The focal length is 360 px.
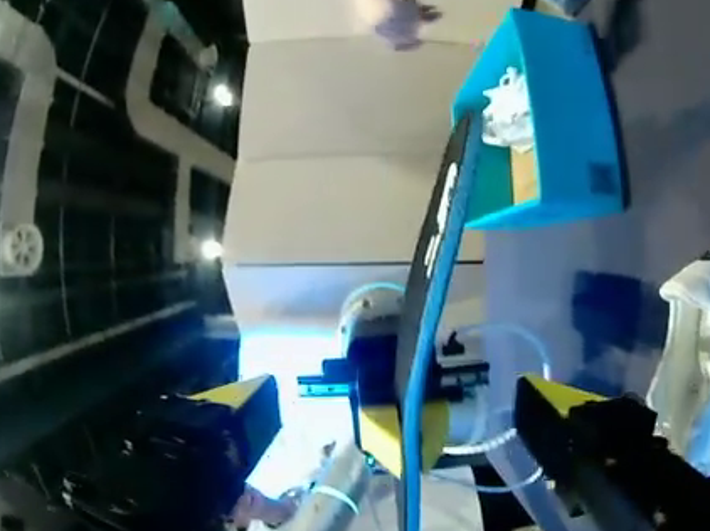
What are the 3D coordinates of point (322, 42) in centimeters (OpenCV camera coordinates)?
(-25.6, -144.2, 198.1)

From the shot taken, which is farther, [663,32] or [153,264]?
[153,264]

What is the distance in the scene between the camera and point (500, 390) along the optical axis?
831mm

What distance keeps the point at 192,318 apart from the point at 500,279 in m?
5.82

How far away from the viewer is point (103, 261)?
388.1 cm

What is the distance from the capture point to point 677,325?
210mm

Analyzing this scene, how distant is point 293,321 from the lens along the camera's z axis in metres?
2.12

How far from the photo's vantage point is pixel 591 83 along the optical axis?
14.26 inches

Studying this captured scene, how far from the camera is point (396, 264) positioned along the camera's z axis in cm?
187.7

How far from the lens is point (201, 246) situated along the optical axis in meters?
5.67

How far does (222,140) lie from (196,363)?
12.623 feet

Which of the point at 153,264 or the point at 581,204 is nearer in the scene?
the point at 581,204

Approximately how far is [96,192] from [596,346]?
4.95 metres

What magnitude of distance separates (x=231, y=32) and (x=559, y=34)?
18.077 feet

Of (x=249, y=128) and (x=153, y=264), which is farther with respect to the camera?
(x=153, y=264)

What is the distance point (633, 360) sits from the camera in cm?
34.7

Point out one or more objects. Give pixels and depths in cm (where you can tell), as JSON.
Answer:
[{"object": "insole", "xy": [426, 308], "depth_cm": 11.6}, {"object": "shoe", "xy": [704, 341]}]

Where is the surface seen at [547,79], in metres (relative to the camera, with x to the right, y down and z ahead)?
(0.243, -0.241, 0.362)
